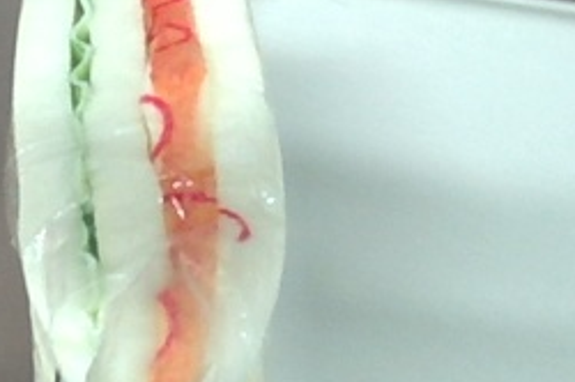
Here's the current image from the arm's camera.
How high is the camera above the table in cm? 38.6
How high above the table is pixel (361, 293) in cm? 0.0
